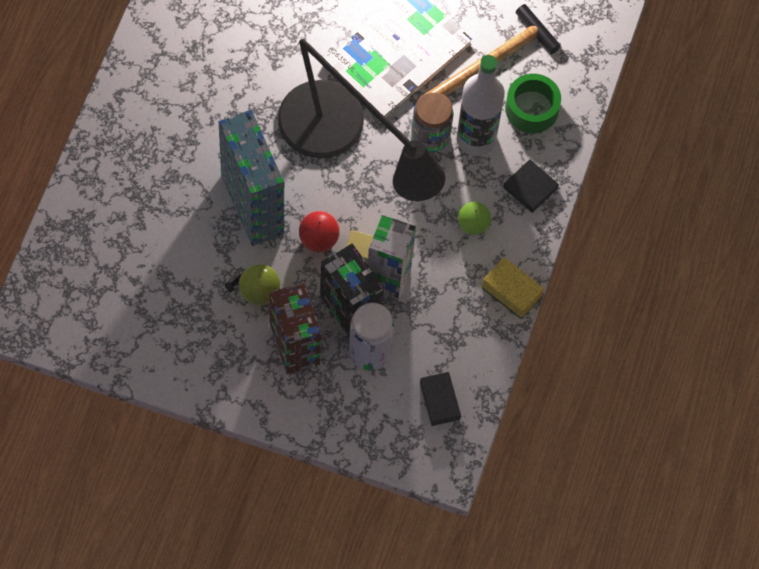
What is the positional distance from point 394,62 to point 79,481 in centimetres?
117.1

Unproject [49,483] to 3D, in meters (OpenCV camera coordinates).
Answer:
(-0.692, 0.417, 5.224)

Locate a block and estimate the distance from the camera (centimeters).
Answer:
(439, 398), 447.0 centimeters

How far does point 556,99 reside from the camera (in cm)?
469.5

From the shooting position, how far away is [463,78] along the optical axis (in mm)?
4733

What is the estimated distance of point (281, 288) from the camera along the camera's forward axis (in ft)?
14.467

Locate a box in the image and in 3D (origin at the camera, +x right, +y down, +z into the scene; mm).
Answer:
[392,255], at (23, -51, 4392)

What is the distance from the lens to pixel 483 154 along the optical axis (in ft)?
15.400

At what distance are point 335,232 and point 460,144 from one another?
31.4 cm

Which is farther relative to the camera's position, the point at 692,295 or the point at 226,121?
the point at 692,295

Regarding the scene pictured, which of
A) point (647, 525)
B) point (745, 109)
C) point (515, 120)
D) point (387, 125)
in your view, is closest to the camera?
point (387, 125)

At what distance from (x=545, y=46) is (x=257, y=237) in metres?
0.687

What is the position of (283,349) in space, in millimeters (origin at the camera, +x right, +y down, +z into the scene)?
(-171, 116, 4444)

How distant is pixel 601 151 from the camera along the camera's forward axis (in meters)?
5.581

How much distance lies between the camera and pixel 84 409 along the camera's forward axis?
17.361 ft

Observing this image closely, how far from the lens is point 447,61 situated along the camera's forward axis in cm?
475.5

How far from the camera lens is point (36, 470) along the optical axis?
5.234 meters

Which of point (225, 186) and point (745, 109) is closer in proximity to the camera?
point (225, 186)

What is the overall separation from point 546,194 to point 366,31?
1.571 ft
